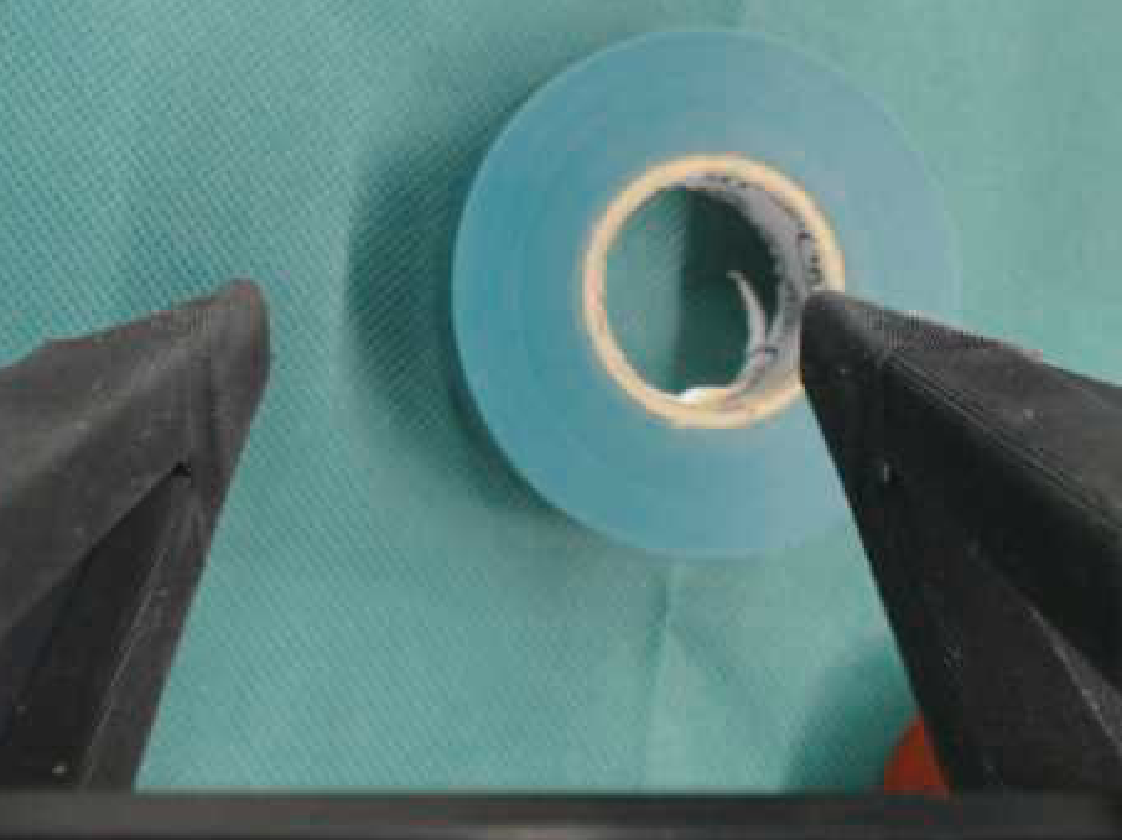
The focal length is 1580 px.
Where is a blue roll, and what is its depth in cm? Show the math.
Position in the image: (717, 469)
Edges: (572, 517), (810, 62)
Size in the image = sqrt((810 - 572)^2 + (517 - 62)^2) = 513 px
Physical size: about 7.0 cm
Distance from the camera = focal length * physical size / size in the image = 1580 * 7.0 / 513 = 21.6 cm
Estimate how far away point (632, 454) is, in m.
0.208
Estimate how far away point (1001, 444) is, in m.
0.116
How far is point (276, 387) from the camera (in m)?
0.216
